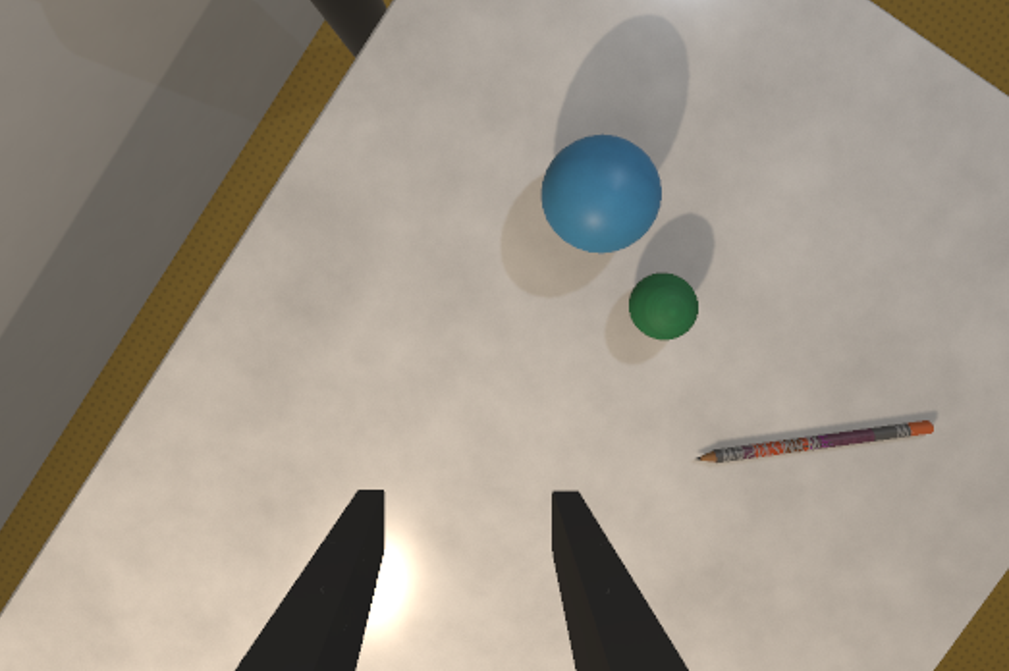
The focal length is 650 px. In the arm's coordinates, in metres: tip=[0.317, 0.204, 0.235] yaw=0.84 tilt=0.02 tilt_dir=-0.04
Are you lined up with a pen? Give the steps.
Pen: at (818, 442)
Where the gripper would land: (468, 306)
Error right in the image ≈ 0.217 m
Error up in the image ≈ -0.083 m
Image right, in the arm's axes = (cos(yaw), sin(yaw)) = (cos(0.84), sin(0.84)) = (0.667, 0.745)
Image up, in the arm's axes = (-sin(yaw), cos(yaw)) = (-0.745, 0.667)
Move = error right × image right + error up × image up = 0.217 × (0.667, 0.745) + (-0.083) × (-0.745, 0.667) = (0.207, 0.106) m
Target = tip + move = (0.317, 0.204) + (0.207, 0.106) = (0.524, 0.310) m
Length of the move = √(0.207² + 0.106²) = 0.233 m
Lined up (within 0.02 m)? 0.233 ≥ 0.02, so no
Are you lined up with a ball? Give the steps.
Ball: at (600, 193)
Where the gripper would land: (468, 306)
Error right in the image ≈ 0.068 m
Error up in the image ≈ 0.069 m
Image right, in the arm's axes = (cos(yaw), sin(yaw)) = (cos(0.84), sin(0.84)) = (0.667, 0.745)
Image up, in the arm's axes = (-sin(yaw), cos(yaw)) = (-0.745, 0.667)
Move = error right × image right + error up × image up = 0.068 × (0.667, 0.745) + 0.069 × (-0.745, 0.667) = (-0.006, 0.097) m
Target = tip + move = (0.317, 0.204) + (-0.006, 0.097) = (0.311, 0.301) m
Length of the move = √((-0.006)² + 0.097²) = 0.097 m
Lined up (within 0.02 m)? 0.097 ≥ 0.02, so no
